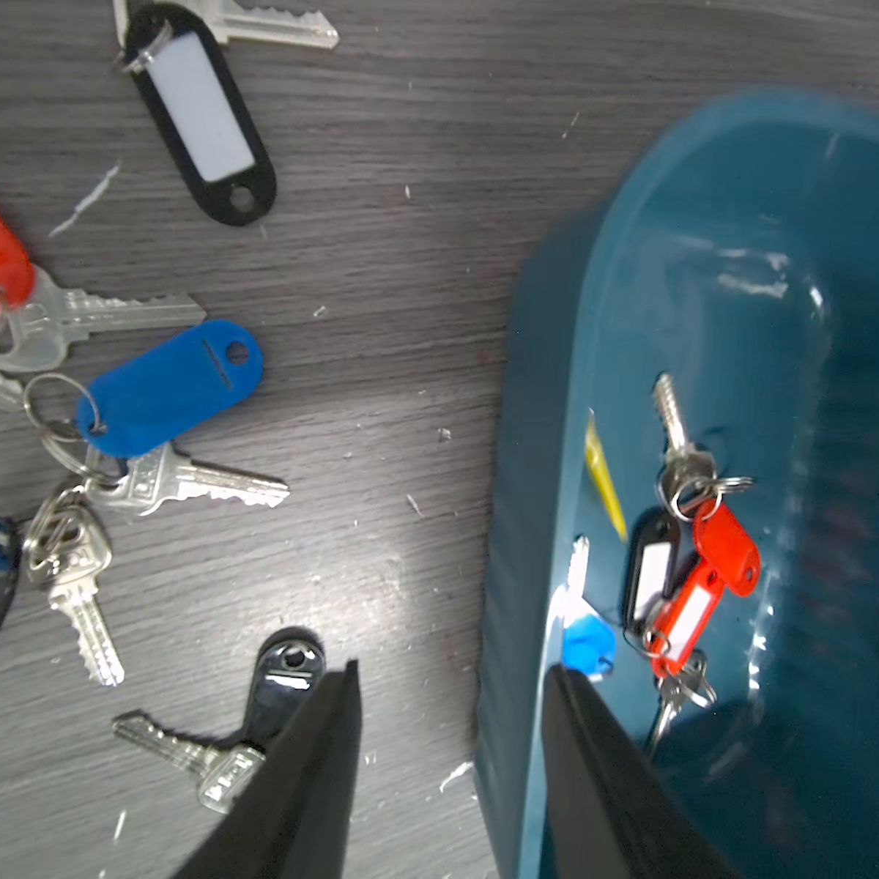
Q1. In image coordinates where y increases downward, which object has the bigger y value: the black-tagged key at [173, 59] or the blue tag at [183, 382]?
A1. The blue tag.

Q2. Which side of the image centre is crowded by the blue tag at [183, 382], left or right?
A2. Left.

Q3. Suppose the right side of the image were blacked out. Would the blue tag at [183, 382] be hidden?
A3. No.

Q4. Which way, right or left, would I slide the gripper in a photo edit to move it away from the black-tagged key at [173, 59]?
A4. Right.

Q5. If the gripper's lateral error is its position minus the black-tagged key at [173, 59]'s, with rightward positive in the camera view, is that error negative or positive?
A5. Positive.

